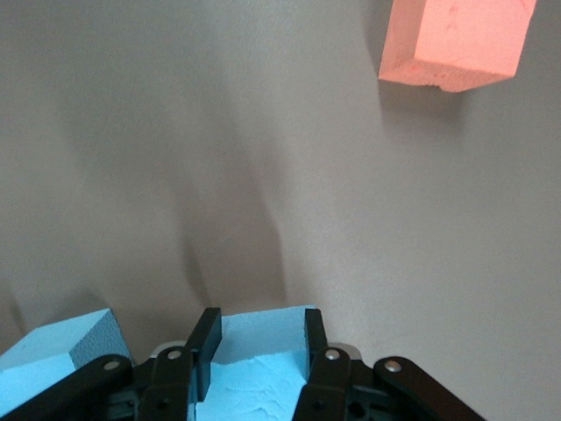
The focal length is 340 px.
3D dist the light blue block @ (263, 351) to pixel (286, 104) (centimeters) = 16.8
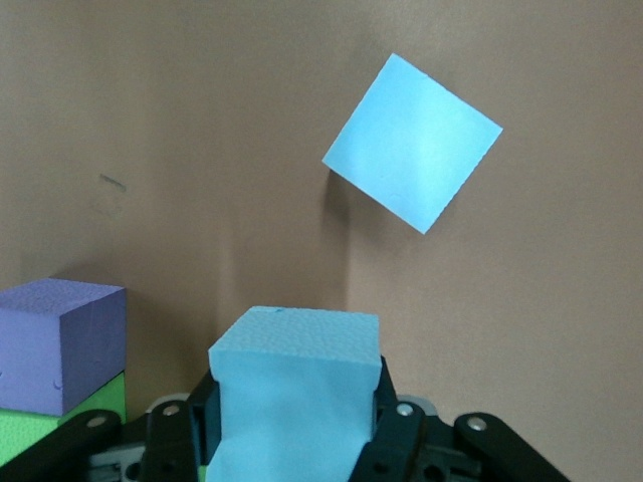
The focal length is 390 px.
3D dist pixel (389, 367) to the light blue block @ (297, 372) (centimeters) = 14.2
